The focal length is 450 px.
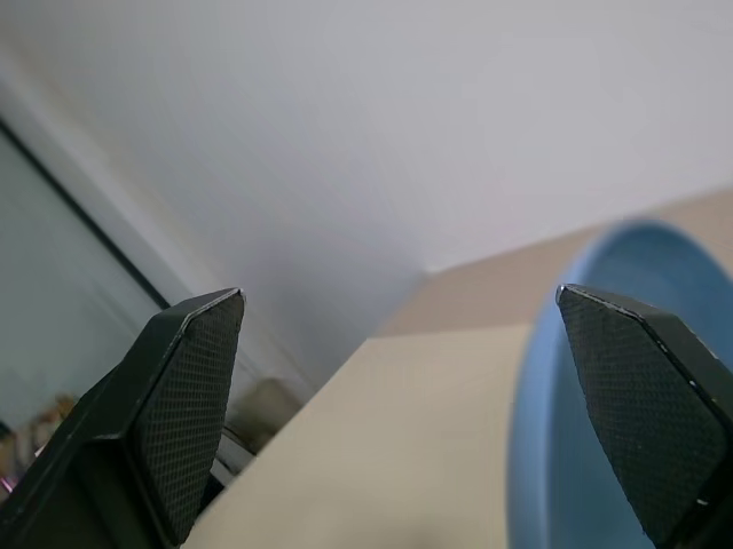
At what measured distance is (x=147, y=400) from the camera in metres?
0.060

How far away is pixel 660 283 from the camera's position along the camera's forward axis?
0.547 ft

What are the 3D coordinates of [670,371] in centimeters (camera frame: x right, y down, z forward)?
(4.6, 1.4, 6.6)

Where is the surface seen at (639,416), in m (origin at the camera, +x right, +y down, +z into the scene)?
(0.046, 0.023, 0.074)

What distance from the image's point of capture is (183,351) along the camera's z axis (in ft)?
0.229

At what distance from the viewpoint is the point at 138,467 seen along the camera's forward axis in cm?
5.8

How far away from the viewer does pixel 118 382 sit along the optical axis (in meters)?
0.062

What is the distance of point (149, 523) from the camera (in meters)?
0.062

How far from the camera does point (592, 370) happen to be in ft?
0.292

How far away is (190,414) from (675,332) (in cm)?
7.8

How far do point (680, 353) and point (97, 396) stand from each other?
8.3cm

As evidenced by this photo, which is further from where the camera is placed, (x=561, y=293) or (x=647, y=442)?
(x=561, y=293)

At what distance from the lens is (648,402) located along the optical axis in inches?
2.81

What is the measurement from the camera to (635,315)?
7.6 centimetres

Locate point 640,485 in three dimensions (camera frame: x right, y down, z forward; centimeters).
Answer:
(4.6, 3.4, 7.3)

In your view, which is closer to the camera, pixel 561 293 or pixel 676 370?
pixel 676 370
